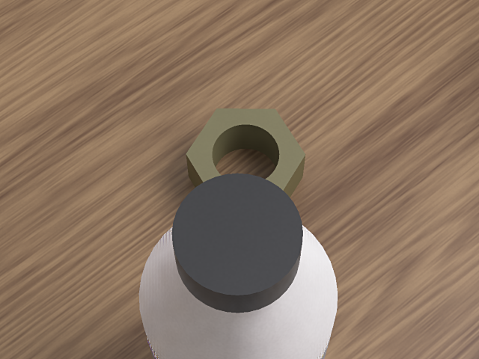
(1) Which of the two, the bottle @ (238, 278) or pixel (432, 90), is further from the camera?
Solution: pixel (432, 90)
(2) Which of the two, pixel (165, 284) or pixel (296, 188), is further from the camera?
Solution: pixel (296, 188)
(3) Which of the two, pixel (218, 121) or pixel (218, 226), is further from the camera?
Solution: pixel (218, 121)
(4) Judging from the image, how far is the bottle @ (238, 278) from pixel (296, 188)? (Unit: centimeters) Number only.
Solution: 16.9
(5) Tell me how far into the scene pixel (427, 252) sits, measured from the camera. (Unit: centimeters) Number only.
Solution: 38.4
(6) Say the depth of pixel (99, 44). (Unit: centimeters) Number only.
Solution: 42.3
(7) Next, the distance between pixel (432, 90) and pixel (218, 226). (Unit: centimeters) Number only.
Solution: 20.4
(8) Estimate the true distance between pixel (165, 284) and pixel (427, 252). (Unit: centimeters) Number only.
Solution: 15.6
